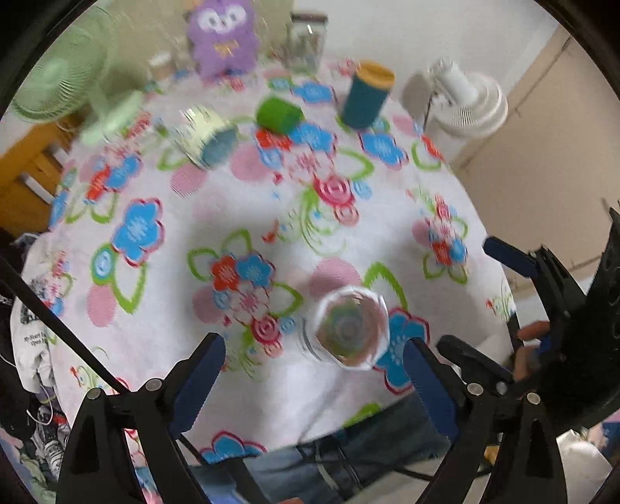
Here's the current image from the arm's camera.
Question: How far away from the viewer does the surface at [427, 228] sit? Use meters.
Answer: 0.291 metres.

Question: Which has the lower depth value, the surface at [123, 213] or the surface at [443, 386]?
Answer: The surface at [443, 386].

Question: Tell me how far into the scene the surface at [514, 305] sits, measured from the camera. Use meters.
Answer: 0.282 metres.

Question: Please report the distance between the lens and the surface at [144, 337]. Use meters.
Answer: 0.206 metres.

